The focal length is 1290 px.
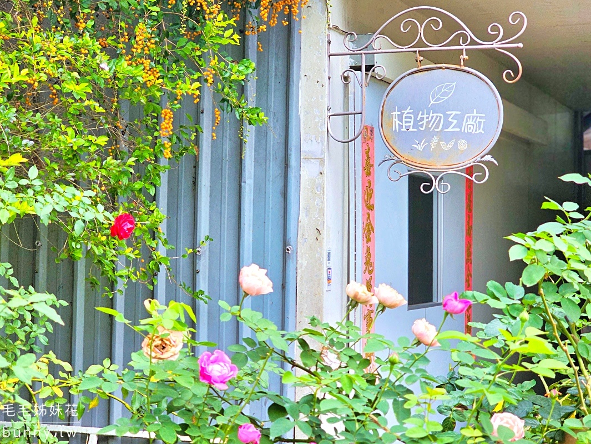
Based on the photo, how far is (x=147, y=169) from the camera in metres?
4.60

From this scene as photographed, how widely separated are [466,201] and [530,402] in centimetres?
610

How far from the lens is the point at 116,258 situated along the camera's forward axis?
4393mm

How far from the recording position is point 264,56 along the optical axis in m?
5.80

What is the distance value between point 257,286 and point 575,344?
0.80 metres

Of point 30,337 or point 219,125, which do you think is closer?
point 30,337

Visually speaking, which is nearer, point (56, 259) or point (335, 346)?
point (335, 346)

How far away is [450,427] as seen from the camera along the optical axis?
3.29m

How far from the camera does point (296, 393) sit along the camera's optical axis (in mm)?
5512

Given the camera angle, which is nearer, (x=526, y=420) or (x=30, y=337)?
(x=526, y=420)

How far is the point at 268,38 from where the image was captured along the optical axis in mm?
5789

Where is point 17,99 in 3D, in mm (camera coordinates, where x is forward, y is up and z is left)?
(4432, 420, 957)

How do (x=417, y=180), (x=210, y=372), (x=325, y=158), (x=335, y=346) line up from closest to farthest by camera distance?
(x=210, y=372) < (x=335, y=346) < (x=325, y=158) < (x=417, y=180)

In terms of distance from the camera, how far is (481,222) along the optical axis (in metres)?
10.3

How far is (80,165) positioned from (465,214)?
5524mm

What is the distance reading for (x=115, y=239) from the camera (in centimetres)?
424

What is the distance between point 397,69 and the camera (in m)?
6.93

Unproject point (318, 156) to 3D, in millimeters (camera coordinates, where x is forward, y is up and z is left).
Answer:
(5664, 288, -102)

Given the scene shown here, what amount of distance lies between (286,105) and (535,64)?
5267 millimetres

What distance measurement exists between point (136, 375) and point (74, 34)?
1.57 meters

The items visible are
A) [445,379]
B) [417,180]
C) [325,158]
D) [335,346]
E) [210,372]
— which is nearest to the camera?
[210,372]

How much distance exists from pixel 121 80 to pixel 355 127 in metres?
2.26

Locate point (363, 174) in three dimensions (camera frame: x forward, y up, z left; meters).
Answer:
(6.36, 0.24, -0.34)
